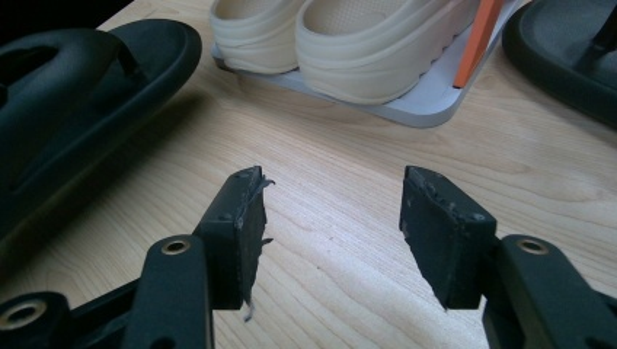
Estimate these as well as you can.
**Question:** Compute the depth of the spot at pixel (307,80) in camera coordinates. Answer in mm. A rough figure will do.
**Answer:** 221 mm

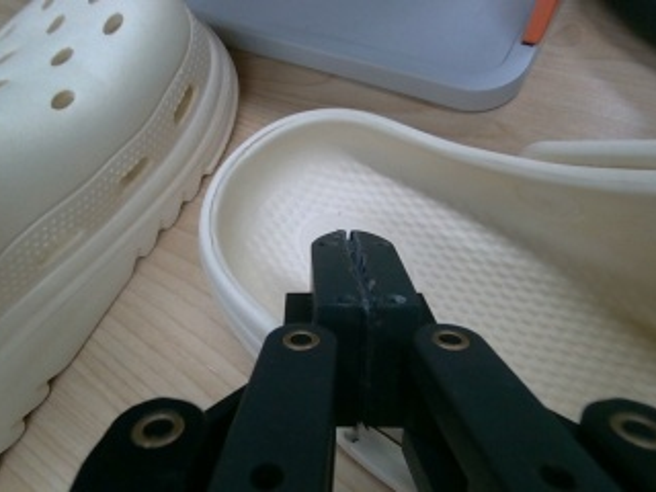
**Question:** Compute the depth of the spot at pixel (519,83) in camera coordinates. Answer in mm. A rough figure will do.
**Answer:** 187 mm

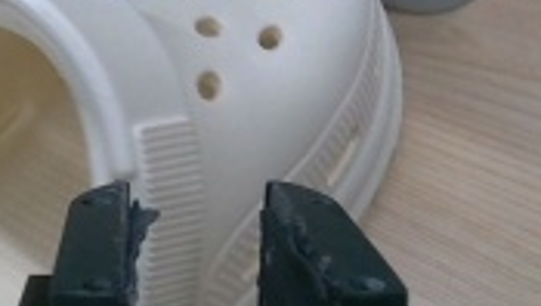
**Question:** Compute the depth of the spot at pixel (536,279) in camera coordinates. Answer in mm. A rough figure will do.
**Answer:** 196 mm

